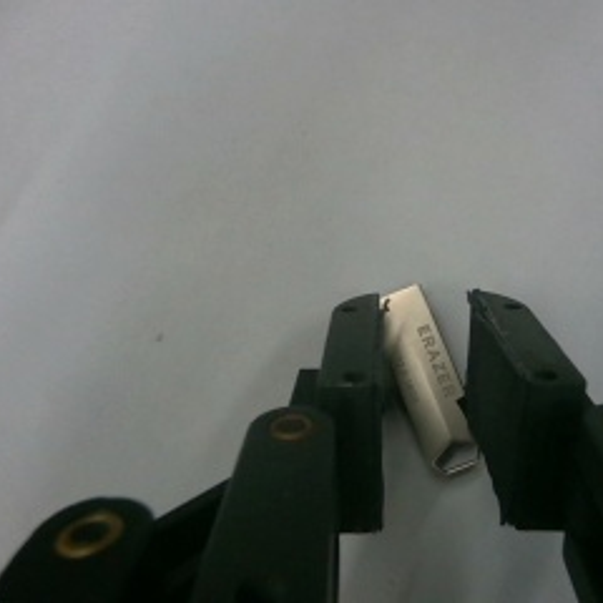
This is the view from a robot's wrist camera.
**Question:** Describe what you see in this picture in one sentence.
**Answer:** A small silver USB stick with the word ERAZER on it lies on a plain pale grey surface between the two dark jaws of a gripper.

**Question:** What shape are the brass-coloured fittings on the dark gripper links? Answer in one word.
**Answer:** Round

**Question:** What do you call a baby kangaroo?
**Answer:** A baby kangaroo is called a joey.

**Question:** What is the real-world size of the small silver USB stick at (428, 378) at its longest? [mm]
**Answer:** Around 39 mm

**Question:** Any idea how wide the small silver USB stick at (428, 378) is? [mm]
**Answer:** Around 10 mm

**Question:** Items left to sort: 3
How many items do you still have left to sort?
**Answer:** I have 3 items left to sort.

